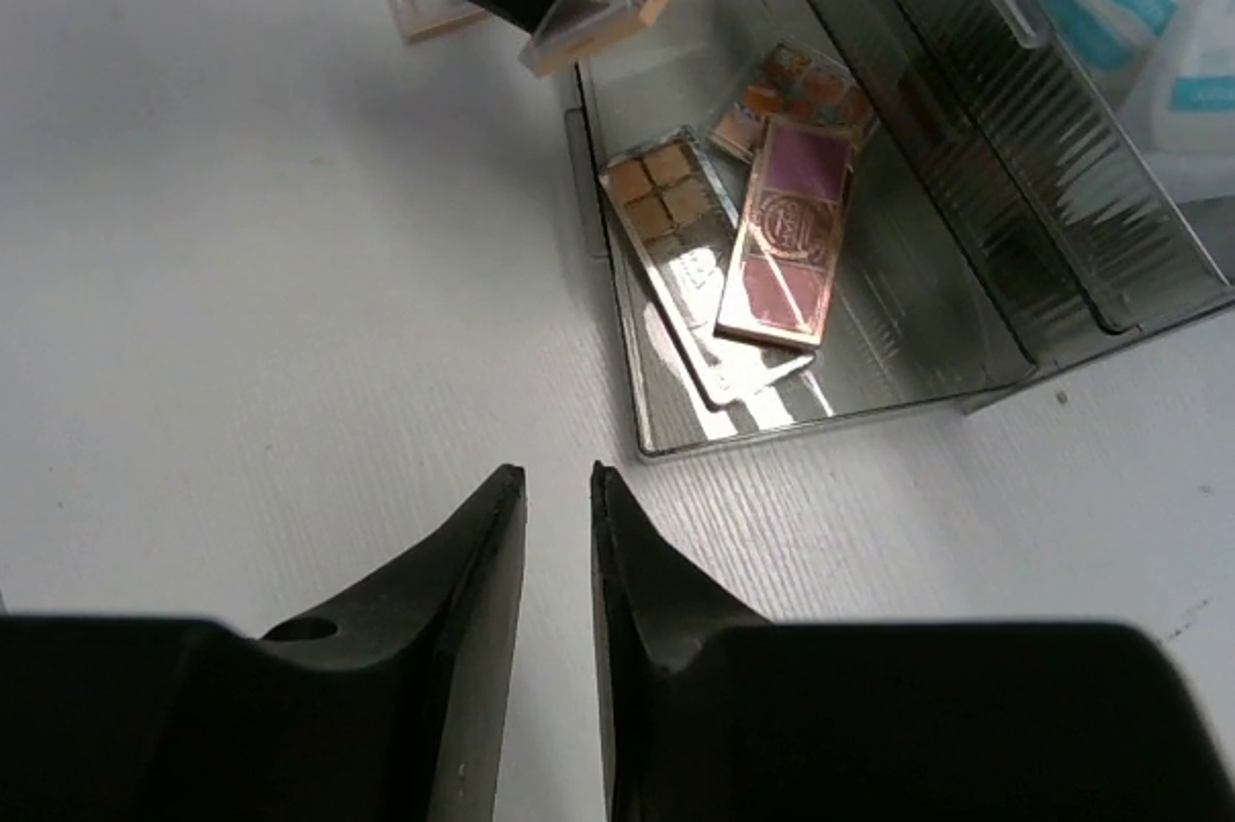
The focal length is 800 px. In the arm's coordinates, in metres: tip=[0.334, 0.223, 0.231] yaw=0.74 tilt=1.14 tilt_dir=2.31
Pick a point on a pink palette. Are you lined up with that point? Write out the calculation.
Pink palette: at (786, 232)
Spot straight below the gripper: (575, 552)
Offset right in the picture ≈ 0.093 m
Offset up in the picture ≈ 0.139 m
Picture right, in the arm's axes = (cos(yaw), sin(yaw)) = (cos(0.74), sin(0.74)) = (0.738, 0.674)
Picture up, in the arm's axes = (-sin(yaw), cos(yaw)) = (-0.674, 0.738)
Move = offset right × picture right + offset up × picture up = 0.093 × (0.738, 0.674) + 0.139 × (-0.674, 0.738) = (-0.025, 0.165) m
New position = tip + move = (0.334, 0.223) + (-0.025, 0.165) = (0.309, 0.388) m
Length of the move = √((-0.025)² + 0.165²) = 0.167 m
Lined up (within 0.02 m)? 0.167 ≥ 0.02, so no
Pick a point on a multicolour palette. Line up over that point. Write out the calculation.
Multicolour palette: at (796, 95)
Spot straight below the gripper: (575, 552)
Offset right in the picture ≈ 0.105 m
Offset up in the picture ≈ 0.216 m
Picture right, in the arm's axes = (cos(yaw), sin(yaw)) = (cos(0.74), sin(0.74)) = (0.738, 0.674)
Picture up, in the arm's axes = (-sin(yaw), cos(yaw)) = (-0.674, 0.738)
Move = offset right × picture right + offset up × picture up = 0.105 × (0.738, 0.674) + 0.216 × (-0.674, 0.738) = (-0.068, 0.230) m
New position = tip + move = (0.334, 0.223) + (-0.068, 0.230) = (0.266, 0.453) m
Length of the move = √((-0.068)² + 0.230²) = 0.240 m
Lined up before moving (within 0.02 m)? 0.240 ≥ 0.02, so no
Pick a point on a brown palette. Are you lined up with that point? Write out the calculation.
Brown palette: at (671, 201)
Spot straight below the gripper: (575, 552)
Offset right in the picture ≈ 0.044 m
Offset up in the picture ≈ 0.163 m
Picture right, in the arm's axes = (cos(yaw), sin(yaw)) = (cos(0.74), sin(0.74)) = (0.738, 0.674)
Picture up, in the arm's axes = (-sin(yaw), cos(yaw)) = (-0.674, 0.738)
Move = offset right × picture right + offset up × picture up = 0.044 × (0.738, 0.674) + 0.163 × (-0.674, 0.738) = (-0.077, 0.150) m
New position = tip + move = (0.334, 0.223) + (-0.077, 0.150) = (0.257, 0.373) m
Length of the move = √((-0.077)² + 0.150²) = 0.169 m
Lined up (within 0.02 m)? 0.169 ≥ 0.02, so no
